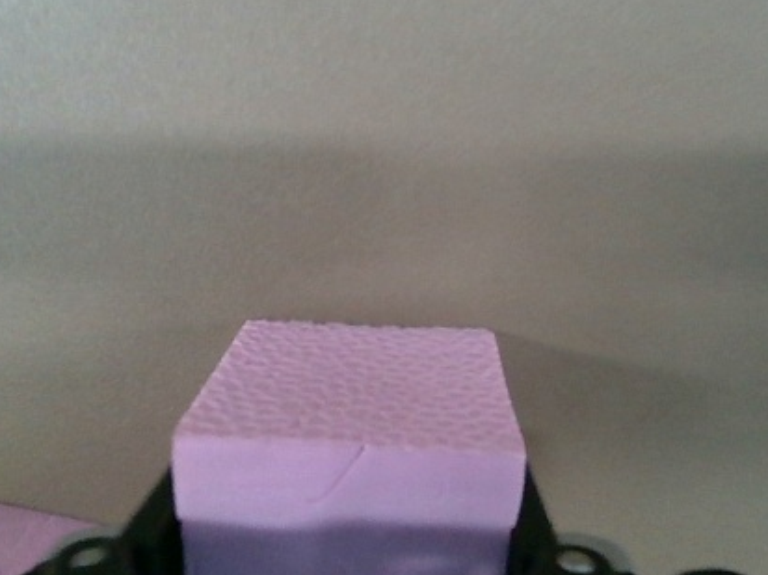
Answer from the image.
Suppose the pink block near (19,540) and the purple block near (350,490) were shifted, keeping their distances from the camera, so it looked straight through both. Which would be at the back, the purple block near (350,490) or the pink block near (19,540)? the pink block
Which side of the pink block near (19,540) do I nudge, left or right, so it ends up closer to the middle of the image? left
Which direction, left or right, would the pink block near (19,540) travel in this view if relocated to the gripper's other side? right
